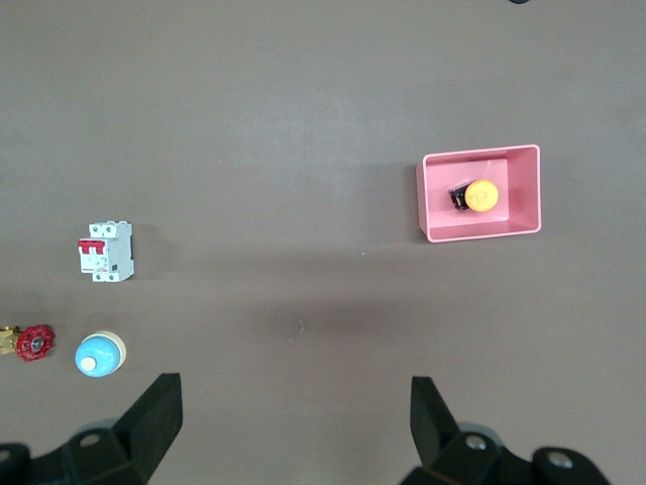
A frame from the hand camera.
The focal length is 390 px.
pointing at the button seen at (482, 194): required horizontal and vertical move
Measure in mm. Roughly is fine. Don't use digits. two hundred three millimetres to the right; eighty-three millimetres up
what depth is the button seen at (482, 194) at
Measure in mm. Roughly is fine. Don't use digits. four hundred sixty-nine millimetres
